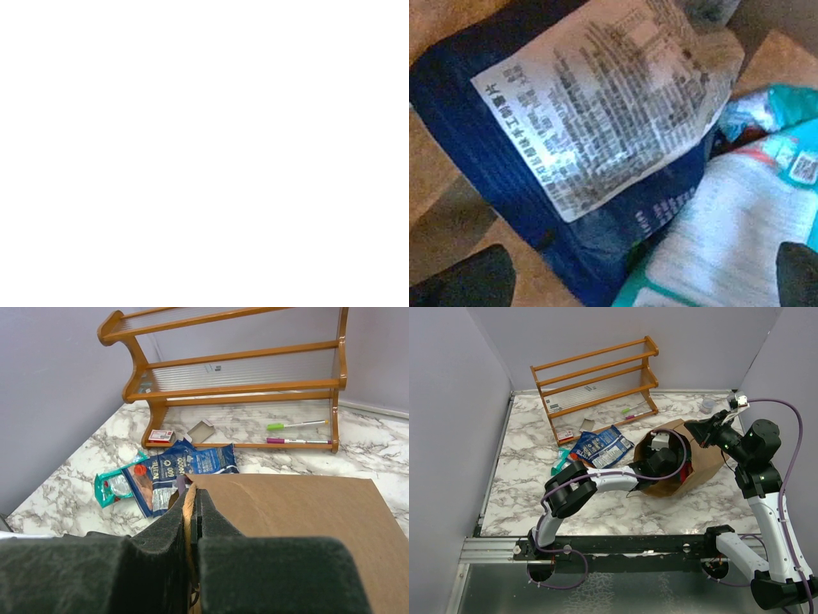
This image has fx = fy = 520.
- range to the surface at x=423, y=286 (cm): 10.9
- the teal packet at x=744, y=263 observed depth (cm): 19.4
- the surface at x=715, y=42 vs the surface at x=437, y=282 farther: surface at x=715, y=42
